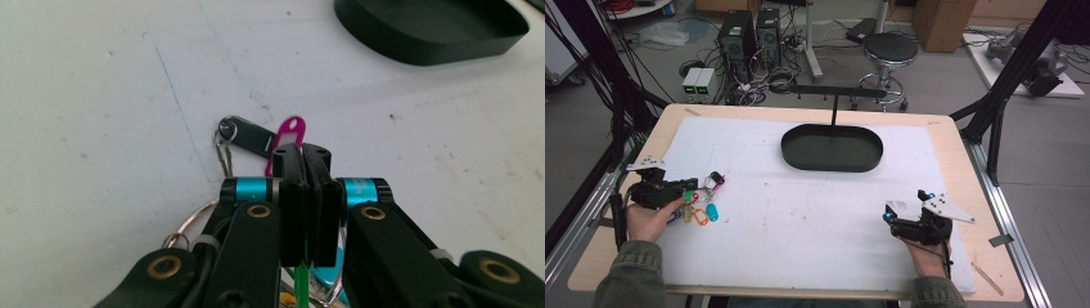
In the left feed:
> From where this photo was taken, how far away is the green tag at 302,283? No need to be exact.
91 millimetres.
> I want to know how far the point at 242,44 is from the camera. No need to be exact.
248 millimetres.
> Which is closest to the camera between the black fob at 248,136 and the point at 395,74?
The black fob at 248,136.
> Check whether the point at 435,34 lies at a greater depth than the point at 499,212.
Yep.
> Any idea how far the point at 499,212 is from the black fob at 248,136? No need to be exact.
200 millimetres.
> How much farther into the scene does the point at 342,195 lie than the point at 365,240? No need to be exact.
21 millimetres.
